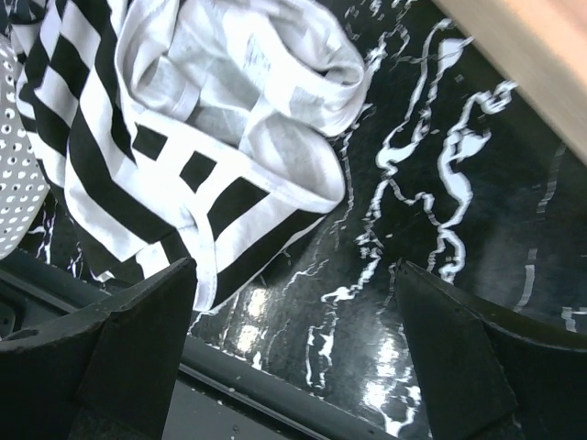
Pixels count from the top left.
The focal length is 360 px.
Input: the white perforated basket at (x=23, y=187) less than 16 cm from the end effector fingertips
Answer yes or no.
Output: No
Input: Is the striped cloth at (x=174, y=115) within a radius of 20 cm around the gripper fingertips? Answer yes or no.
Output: Yes
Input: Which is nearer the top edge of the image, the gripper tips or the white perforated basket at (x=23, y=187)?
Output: The white perforated basket at (x=23, y=187)
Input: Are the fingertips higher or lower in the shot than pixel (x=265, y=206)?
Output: Lower
